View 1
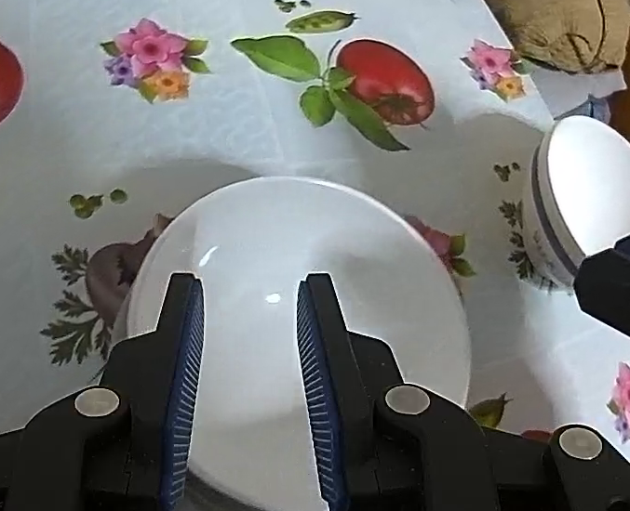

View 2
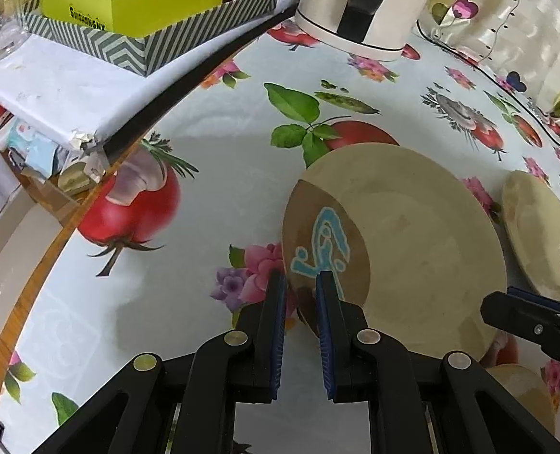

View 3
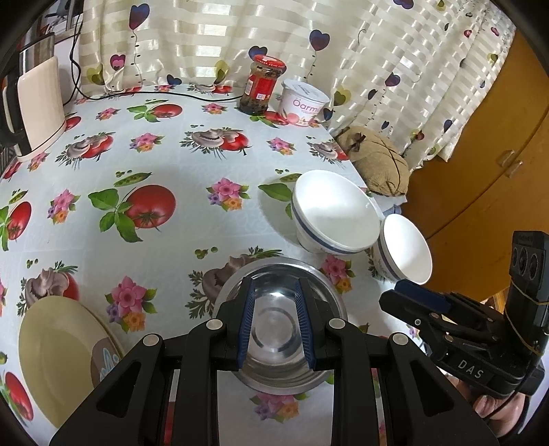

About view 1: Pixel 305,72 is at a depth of 0.32 m.
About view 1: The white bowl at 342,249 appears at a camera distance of 0.20 m.
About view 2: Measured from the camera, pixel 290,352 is 0.13 m away.
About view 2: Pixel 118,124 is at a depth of 0.19 m.
